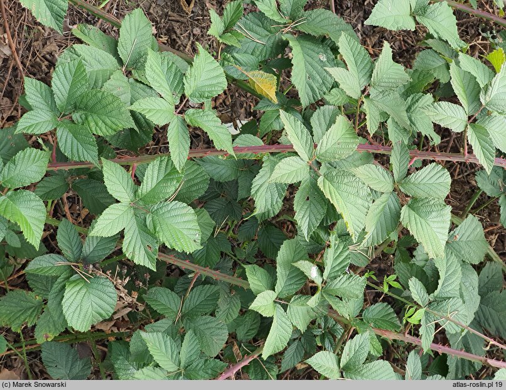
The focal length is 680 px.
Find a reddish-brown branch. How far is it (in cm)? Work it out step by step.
Location: (203, 270)
Opposite edges: (158, 255), (248, 286)
Apparent size = sqrt((248 - 158)**2 + (286 - 255)**2) = 95 px
Real size ~ 11.7 cm
Distance = focal length * real size / apparent size = 680 * 11.7 / 95 = 83.7 cm
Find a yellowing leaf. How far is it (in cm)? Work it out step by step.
Location: (262, 83)
Opposite edges: (239, 68), (277, 98)
Apparent size = sqrt((277 - 239)**2 + (98 - 68)**2) = 48 px
Real size ~ 5.6 cm
Distance = focal length * real size / apparent size = 680 * 5.6 / 48 = 79.3 cm
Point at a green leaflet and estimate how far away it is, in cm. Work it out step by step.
Location: (347, 198)
Opposite edges: (332, 170), (363, 228)
Apparent size = sqrt((363 - 332)**2 + (228 - 170)**2) = 66 px
Real size ~ 7.0 cm
Distance = focal length * real size / apparent size = 680 * 7.0 / 66 = 72.1 cm
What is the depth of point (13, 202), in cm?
67.5
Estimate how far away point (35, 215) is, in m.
0.677
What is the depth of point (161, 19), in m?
1.054
